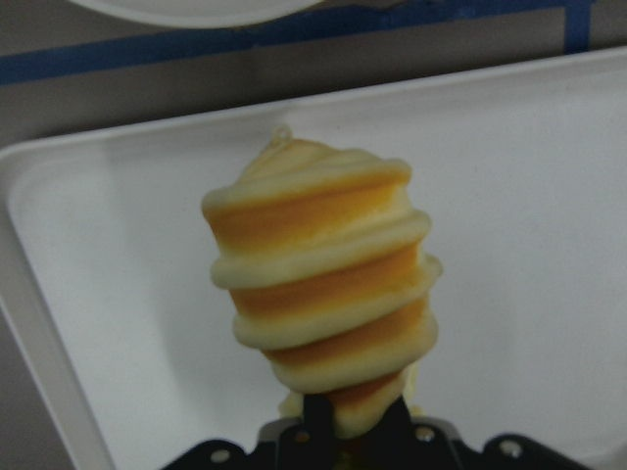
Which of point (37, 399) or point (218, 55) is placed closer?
point (218, 55)

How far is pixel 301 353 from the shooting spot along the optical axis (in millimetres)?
120

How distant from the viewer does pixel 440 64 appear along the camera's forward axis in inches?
6.90

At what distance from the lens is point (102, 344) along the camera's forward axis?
20.9 cm

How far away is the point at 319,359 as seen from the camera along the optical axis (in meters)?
0.119

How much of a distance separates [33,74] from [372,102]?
12.8cm

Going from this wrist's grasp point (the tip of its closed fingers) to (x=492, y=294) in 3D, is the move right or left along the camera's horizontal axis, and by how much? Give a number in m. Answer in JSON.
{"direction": "right", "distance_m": 0.070}

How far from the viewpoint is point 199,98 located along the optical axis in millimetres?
175

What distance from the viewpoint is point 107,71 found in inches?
6.70

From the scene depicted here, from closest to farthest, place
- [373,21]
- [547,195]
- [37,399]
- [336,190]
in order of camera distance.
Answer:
[336,190]
[373,21]
[547,195]
[37,399]

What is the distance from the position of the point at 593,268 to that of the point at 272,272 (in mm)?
166

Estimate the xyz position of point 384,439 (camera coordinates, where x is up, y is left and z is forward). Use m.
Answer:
(-0.054, -0.018, 0.120)

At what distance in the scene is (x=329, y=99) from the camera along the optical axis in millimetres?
171

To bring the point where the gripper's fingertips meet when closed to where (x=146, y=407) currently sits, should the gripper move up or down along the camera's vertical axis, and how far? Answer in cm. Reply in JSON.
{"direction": "down", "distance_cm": 2.7}

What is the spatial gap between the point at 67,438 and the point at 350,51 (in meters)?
0.216

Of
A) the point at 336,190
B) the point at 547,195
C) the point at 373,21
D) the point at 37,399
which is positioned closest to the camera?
the point at 336,190

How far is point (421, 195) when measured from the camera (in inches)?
7.55

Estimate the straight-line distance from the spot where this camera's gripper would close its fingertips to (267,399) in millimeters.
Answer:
77

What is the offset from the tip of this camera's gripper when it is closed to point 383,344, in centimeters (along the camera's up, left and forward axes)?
(2.9, -0.6, -3.9)

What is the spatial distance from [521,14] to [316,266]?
132 millimetres

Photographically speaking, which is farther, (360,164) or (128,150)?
(128,150)

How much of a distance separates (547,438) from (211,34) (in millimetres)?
255

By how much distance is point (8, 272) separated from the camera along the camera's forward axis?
0.190 metres

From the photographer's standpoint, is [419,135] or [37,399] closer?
[419,135]

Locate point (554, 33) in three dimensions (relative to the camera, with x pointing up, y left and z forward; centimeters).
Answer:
(7.7, -9.1, 17.4)

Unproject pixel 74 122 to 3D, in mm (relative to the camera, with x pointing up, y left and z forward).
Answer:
(44, 93, 176)

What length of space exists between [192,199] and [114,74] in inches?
2.14
